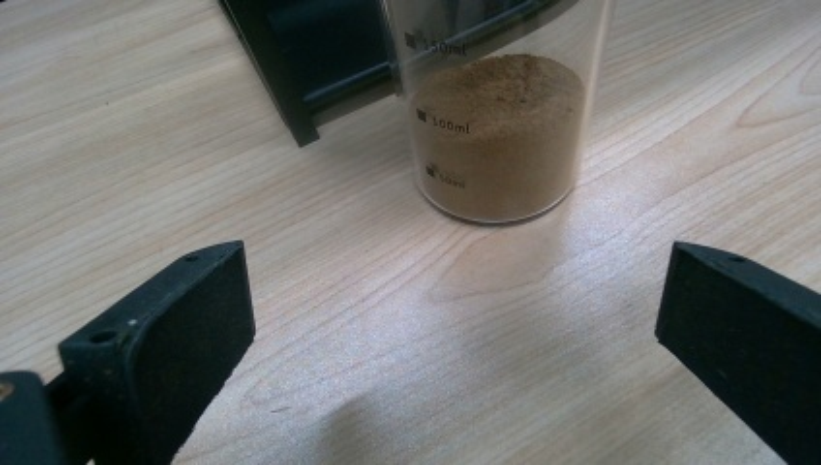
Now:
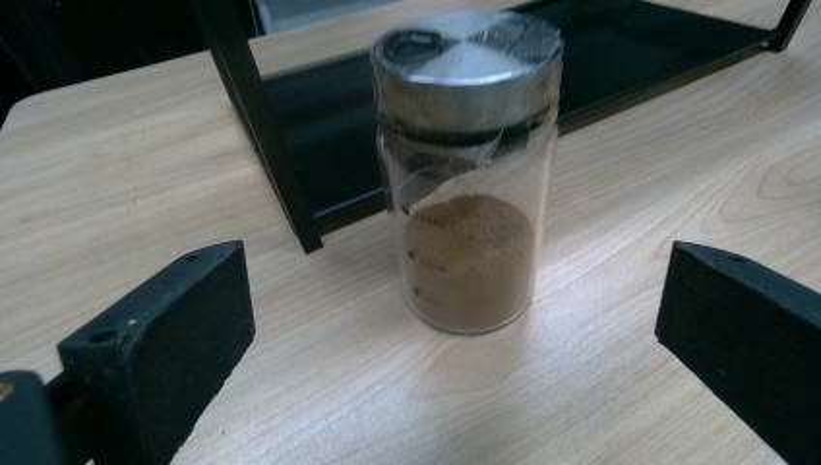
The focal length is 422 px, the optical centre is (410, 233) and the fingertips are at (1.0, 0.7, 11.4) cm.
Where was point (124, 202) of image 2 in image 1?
[96, 105]
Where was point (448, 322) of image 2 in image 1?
[472, 211]
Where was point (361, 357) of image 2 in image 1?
[366, 256]
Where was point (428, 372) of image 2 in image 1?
[449, 271]
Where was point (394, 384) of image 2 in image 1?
[406, 285]
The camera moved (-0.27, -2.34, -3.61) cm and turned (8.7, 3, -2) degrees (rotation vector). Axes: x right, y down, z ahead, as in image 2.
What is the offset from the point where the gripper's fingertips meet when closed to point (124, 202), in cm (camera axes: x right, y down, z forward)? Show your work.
Same point in image 1: (96, 105)
Lens distortion: small
Corrected for the turn = (96, 105) rotated by (-8.7, -3, 2) degrees = (76, 158)
Parallax in x = 76 - 124 = -48 px
Pixels from centre = 76 - 410 = -334 px
Depth = (focal length · move right - pixels from centre · move ahead) / parallax = (422 · (-0.27) - (-334) · (-3.61)) / (-48) = (-113.94 - 1205.74) / (-48) = -1319.68 / (-48) = 27.5 cm
Right of the camera ≈ -18.8 cm
Down from the camera ≈ -2.0 cm
Offset = (right, down, depth) - fingertips = (-18.8, -2.0, 27.5) - (1.0, 0.7, 11.4) = (-19.8, -2.7, 16.1) cm
Is that point where the fingertips would close? no
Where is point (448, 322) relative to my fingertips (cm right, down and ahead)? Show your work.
Same point in image 1: (472, 211)
Lens distortion: small
Corrected for the turn = (472, 211) rotated by (-8.7, -3, 2) degrees = (449, 277)
Parallax in y = 277 - 322 = -45 px
Pixels from centre = 277 - 233 = 44 px
Depth = (focal length · move down - pixels from centre · move ahead) / parallax = (422 · (-2.34) - 44 · (-3.61)) / (-45) = (-987.48 - (-158.84)) / (-45) = -828.64 / (-45) = 18.4 cm
Right of the camera = (x - centre x) · depth / focal length = (448 - 410) · 18.4 / 422 = 1.7 cm
Down from the camera = (y - centre y) · depth / focal length = (322 - 233) · 18.4 / 422 = 3.9 cm
Offset = (right, down, depth) - fingertips = (1.7, 3.9, 18.4) - (1.0, 0.7, 11.4) = (0.7, 3.2, 7.0) cm
Is that point where the fingertips would close? no
